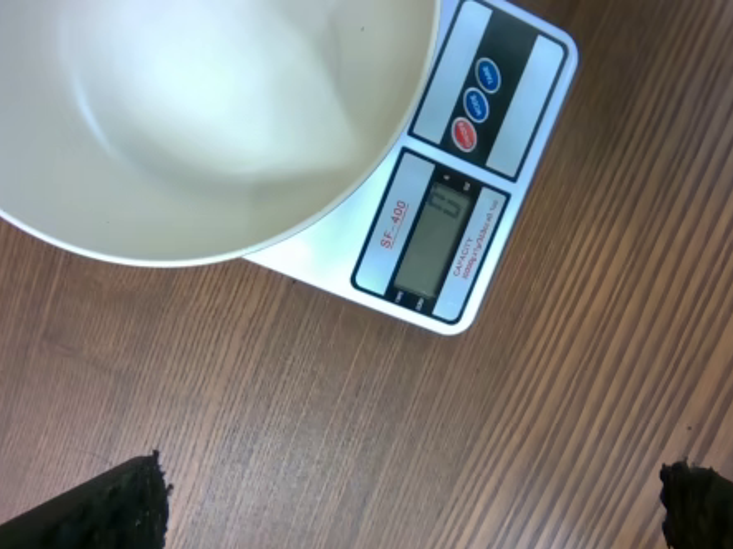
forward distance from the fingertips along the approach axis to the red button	184 mm
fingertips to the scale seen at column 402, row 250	166 mm
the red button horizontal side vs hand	Right
